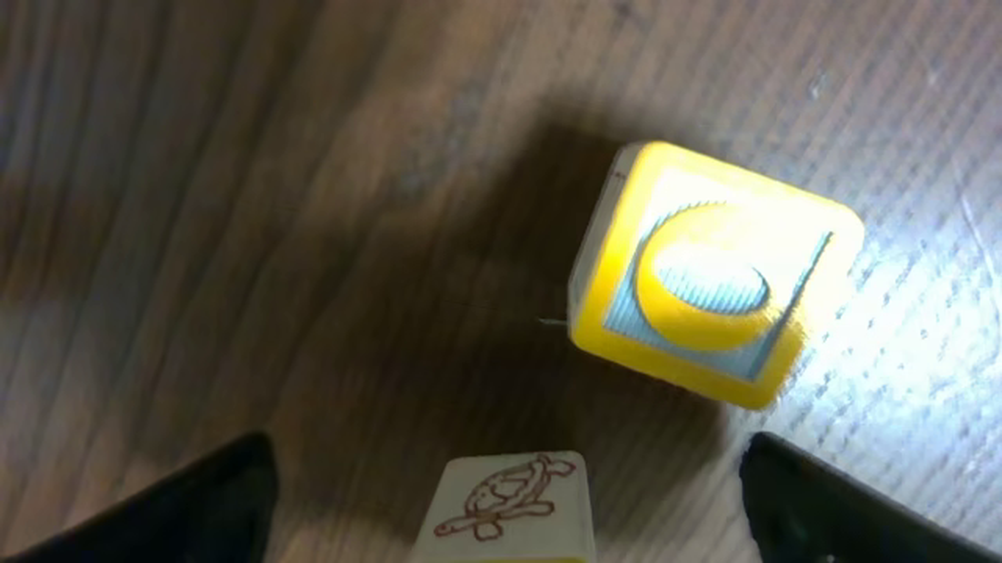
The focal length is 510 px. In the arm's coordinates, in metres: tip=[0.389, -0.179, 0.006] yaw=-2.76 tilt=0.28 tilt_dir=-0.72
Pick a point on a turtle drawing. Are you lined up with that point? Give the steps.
Turtle drawing: pixel (503, 499)
Where the gripper would land: (508, 428)
Offset right in the image ≈ 0.001 m
Offset up in the image ≈ -0.007 m
Image right, in the arm's axes = (cos(yaw), sin(yaw)) = (cos(-2.76), sin(-2.76)) = (-0.928, -0.372)
Image up, in the arm's axes = (-sin(yaw), cos(yaw)) = (0.372, -0.928)
Move = offset right × image right + offset up × image up = 0.001 × (-0.928, -0.372) + (-0.007) × (0.372, -0.928) = (-0.004, 0.006) m
Goal = tip + move = (0.389, -0.179) + (-0.004, 0.006) = (0.385, -0.173) m
Length of the move = √((-0.004)² + 0.006²) = 0.007 m
Lined up (within 0.02 m)? 0.007 < 0.02, so yes
